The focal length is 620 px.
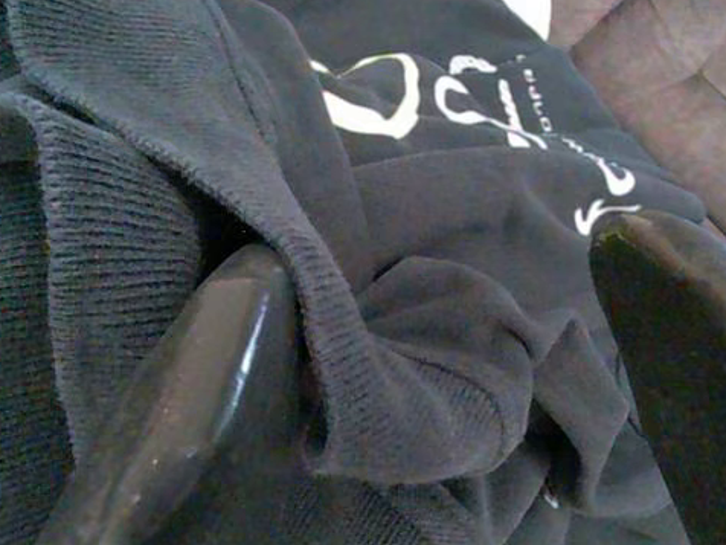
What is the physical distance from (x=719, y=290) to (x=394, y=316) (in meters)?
0.061

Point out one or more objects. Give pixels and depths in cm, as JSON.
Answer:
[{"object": "sweater", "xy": [109, 110], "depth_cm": 9.0}]

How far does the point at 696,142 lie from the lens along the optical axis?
2.799ft

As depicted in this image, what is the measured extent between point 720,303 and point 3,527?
3.86 inches

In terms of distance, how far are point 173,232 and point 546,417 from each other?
0.096 m

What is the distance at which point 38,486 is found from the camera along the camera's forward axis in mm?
88

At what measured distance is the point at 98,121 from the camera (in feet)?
0.291

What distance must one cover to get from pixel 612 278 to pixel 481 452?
0.039 metres

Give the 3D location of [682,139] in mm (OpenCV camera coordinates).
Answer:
(454, -188, 859)

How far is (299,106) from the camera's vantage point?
14.0 cm

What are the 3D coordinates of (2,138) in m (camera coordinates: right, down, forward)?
(-0.052, -0.019, 0.088)

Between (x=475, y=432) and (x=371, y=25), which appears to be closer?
(x=475, y=432)

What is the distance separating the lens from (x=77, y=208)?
0.082 m

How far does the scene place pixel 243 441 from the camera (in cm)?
6.4

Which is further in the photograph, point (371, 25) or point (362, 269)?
point (371, 25)

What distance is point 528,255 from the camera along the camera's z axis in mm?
160

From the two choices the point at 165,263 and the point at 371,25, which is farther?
the point at 371,25

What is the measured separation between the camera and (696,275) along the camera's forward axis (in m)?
0.076
